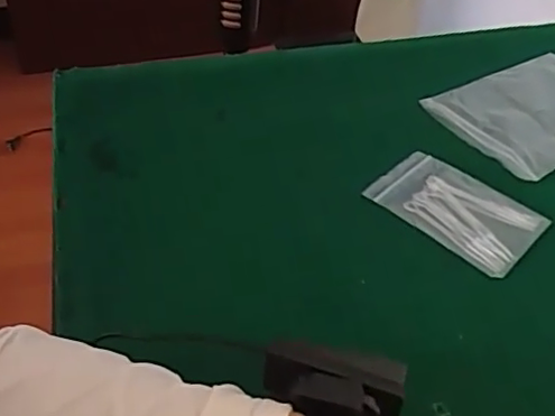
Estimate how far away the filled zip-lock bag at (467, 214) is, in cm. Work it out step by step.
Endpoints: (393, 167), (525, 253)
Physical size ≈ 12.5 cm
Size in pixels = sqrt((525 - 393)^2 + (253 - 167)^2) = 158 px
Focal length ≈ 660 px
Distance = focal length * physical size / size in pixels = 660 * 12.5 / 158 = 52.2 cm
